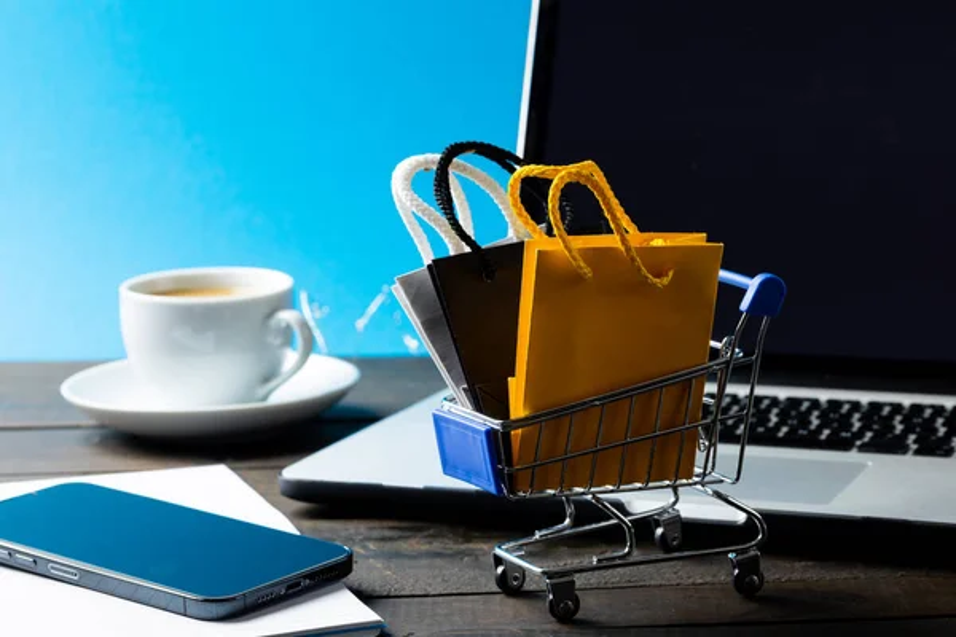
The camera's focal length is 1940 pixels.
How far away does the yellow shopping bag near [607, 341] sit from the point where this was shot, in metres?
0.679 metres.
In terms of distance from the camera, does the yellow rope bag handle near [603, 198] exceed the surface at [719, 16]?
No.
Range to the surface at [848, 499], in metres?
0.766 metres.
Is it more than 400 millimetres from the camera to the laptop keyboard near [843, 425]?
Yes.
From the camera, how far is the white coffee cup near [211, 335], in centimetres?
93.3 centimetres.
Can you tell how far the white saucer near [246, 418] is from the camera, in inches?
36.3 inches.
